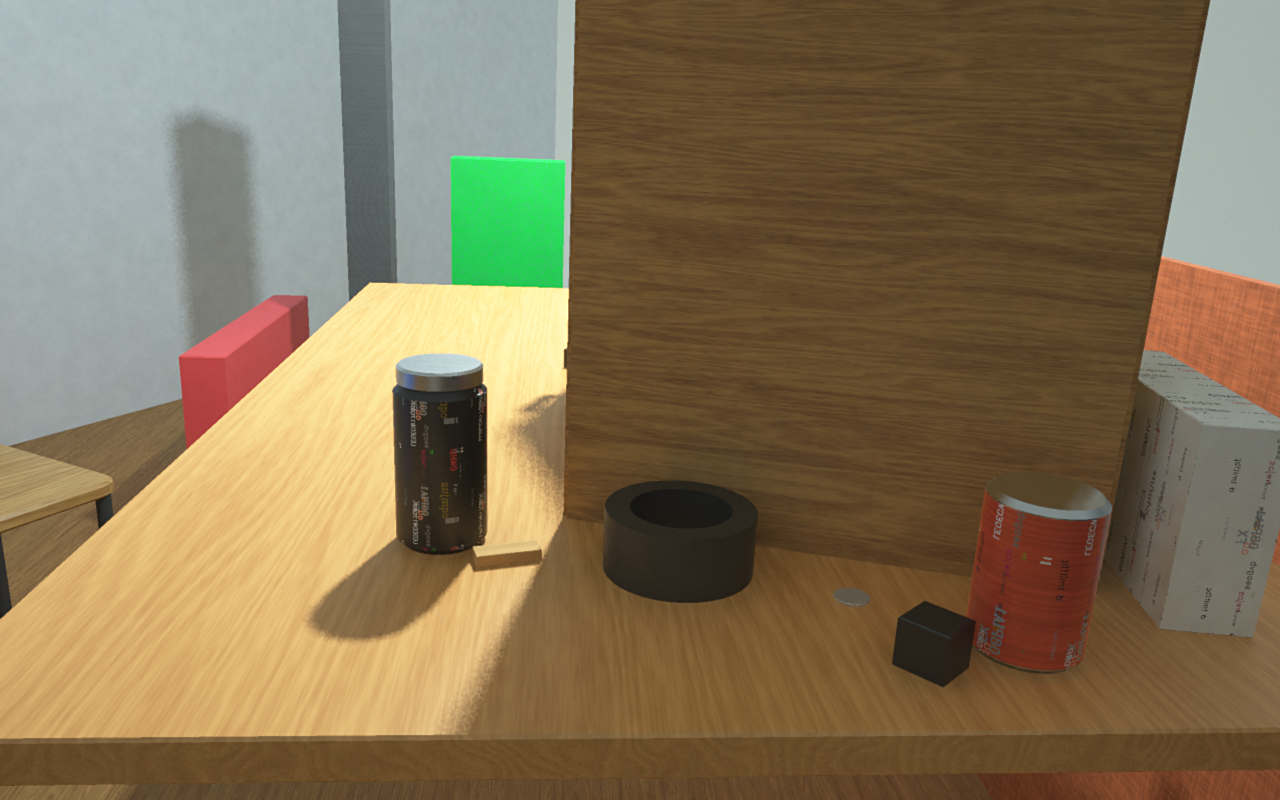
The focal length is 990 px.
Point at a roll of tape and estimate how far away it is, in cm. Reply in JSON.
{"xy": [678, 551], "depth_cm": 67.6}
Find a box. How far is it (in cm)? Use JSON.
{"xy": [1196, 501], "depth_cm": 65.2}
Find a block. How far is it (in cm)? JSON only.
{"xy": [933, 643], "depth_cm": 59.6}
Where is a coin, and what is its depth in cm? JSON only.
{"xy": [851, 597], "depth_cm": 70.1}
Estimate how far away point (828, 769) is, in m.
0.554
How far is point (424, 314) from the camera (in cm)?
158.3
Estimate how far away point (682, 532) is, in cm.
68.4
